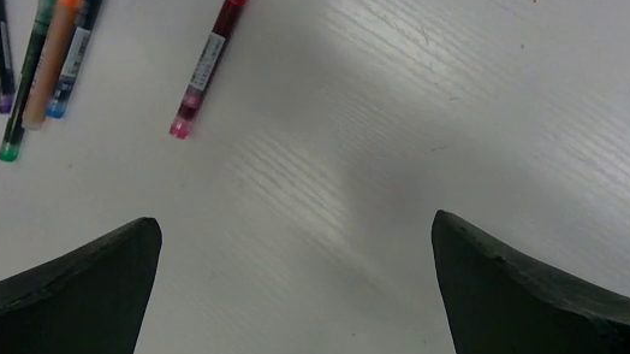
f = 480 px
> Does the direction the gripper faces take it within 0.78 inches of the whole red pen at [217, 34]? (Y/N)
N
